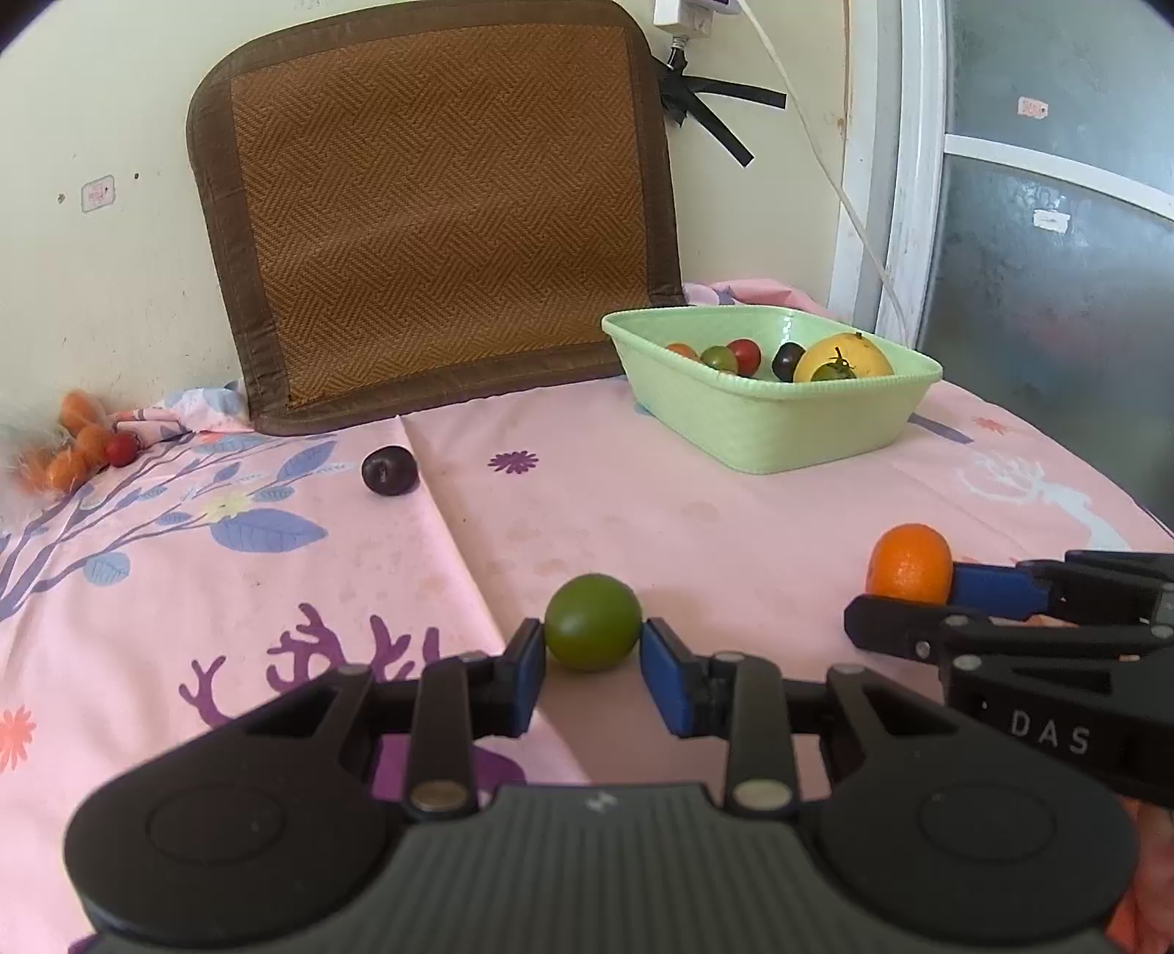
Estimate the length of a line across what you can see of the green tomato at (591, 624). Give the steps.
True span ≈ 2.9 cm
Endpoints: (577, 671), (607, 574)
Apparent span = √((607 − 577)² + (671 − 574)²) = 102 px
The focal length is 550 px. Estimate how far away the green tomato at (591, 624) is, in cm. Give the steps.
Depth = focal length × true span ÷ apparent span = 550 × 2.9 ÷ 102 = 15.6 cm
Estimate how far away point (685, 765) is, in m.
0.137
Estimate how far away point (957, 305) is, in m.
0.473
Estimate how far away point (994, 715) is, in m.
0.093
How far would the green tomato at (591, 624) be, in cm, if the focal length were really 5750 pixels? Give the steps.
Depth = focal length × true span ÷ apparent span = 5750 × 2.9 ÷ 102 = 163.5 cm
